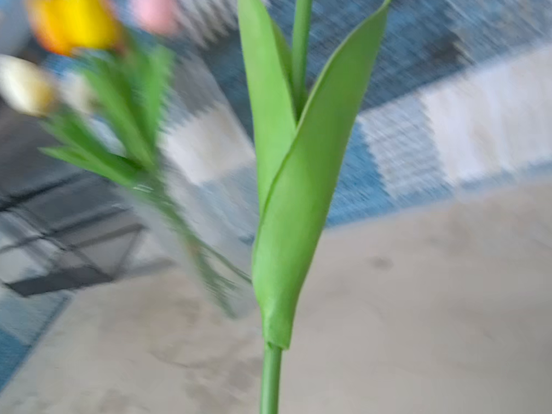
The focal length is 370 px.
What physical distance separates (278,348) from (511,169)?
0.406m

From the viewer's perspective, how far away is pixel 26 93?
328 millimetres

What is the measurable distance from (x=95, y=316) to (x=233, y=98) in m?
0.515

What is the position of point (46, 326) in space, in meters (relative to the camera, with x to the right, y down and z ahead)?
(-0.540, 0.264, 0.833)

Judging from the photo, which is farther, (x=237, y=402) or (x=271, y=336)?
(x=237, y=402)

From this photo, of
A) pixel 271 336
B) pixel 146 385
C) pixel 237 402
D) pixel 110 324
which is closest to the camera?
pixel 271 336

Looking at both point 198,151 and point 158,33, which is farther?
point 198,151

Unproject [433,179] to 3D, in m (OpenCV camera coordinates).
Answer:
(0.184, -0.028, 0.445)

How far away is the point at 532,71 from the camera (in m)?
0.354

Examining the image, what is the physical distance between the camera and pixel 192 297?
571mm

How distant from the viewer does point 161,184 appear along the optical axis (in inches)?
14.93

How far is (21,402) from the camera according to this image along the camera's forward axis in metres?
0.617

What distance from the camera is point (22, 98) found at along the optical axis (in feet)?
1.076

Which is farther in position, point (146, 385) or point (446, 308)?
point (146, 385)

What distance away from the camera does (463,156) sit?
41.9 cm

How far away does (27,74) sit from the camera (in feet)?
1.085

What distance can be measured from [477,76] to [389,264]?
0.628 feet

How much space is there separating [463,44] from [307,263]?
34.5cm

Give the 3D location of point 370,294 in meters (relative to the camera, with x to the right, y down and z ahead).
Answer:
(0.100, 0.089, 0.389)

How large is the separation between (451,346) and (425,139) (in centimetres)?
21.5

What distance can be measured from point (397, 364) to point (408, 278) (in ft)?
0.309

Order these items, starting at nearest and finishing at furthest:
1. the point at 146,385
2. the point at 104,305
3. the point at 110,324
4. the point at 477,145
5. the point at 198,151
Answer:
the point at 477,145 → the point at 146,385 → the point at 198,151 → the point at 110,324 → the point at 104,305

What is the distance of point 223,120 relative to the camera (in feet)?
1.609
